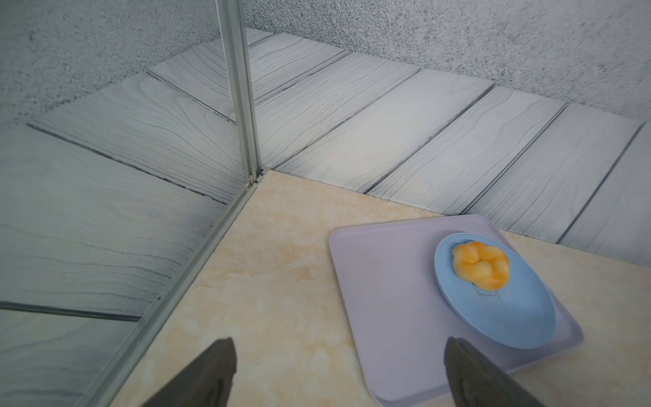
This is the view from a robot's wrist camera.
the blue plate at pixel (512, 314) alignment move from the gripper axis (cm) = right by 28.8, then down by 21.1
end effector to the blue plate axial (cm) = 19.2
